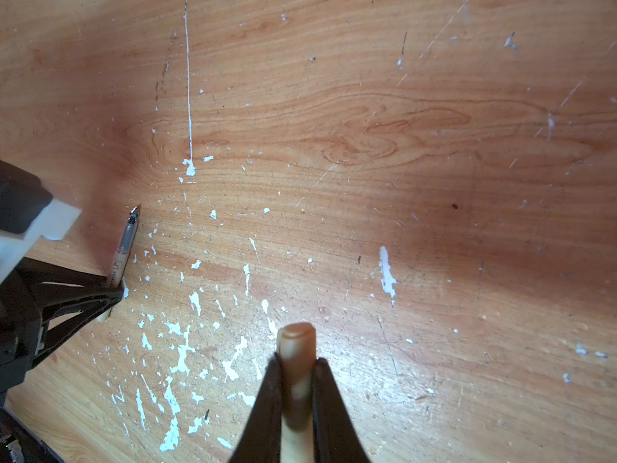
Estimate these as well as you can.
**With the surface at 199,357 as zero, what's the depth of the surface at 48,156? Reply in plain English.**
Something like 0.084 metres.

**Give the depth of the surface at 61,117 relative to the camera. Reply in plain English.**
0.291 metres, roughly.

**What's the z-distance of the surface at 421,311 from the camera? Reply in plain English.**
The camera is 0.154 metres from the surface at 421,311.

**what depth is the surface at 437,259 at
Reply in plain English.**
It's 0.149 metres away.

**Tell me the distance between the surface at 61,117 and the surface at 199,357. Reply in plain English.**
0.310 metres or so.

**Find the depth of the surface at 540,447. Reply in plain English.**
Looks like 0.136 metres.

